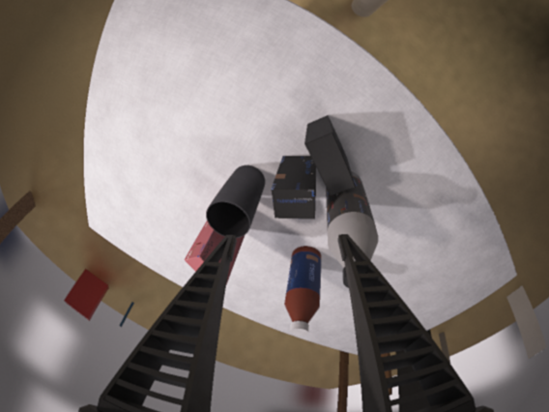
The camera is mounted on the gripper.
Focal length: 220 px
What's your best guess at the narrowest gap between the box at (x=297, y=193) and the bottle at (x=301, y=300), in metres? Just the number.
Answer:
0.14
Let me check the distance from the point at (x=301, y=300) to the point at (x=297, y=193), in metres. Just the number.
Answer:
0.18
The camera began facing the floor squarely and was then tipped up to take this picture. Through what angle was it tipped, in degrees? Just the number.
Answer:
37
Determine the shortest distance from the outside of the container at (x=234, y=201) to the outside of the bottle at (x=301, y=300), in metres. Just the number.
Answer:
0.14
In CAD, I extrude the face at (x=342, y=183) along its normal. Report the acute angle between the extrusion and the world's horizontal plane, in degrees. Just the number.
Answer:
90
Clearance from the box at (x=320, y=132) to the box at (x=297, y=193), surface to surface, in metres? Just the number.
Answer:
0.01
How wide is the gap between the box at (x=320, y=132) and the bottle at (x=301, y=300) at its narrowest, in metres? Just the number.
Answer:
0.17
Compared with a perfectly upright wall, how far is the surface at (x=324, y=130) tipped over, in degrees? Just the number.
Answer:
0
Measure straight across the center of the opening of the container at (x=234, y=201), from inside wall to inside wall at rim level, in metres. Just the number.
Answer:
0.06
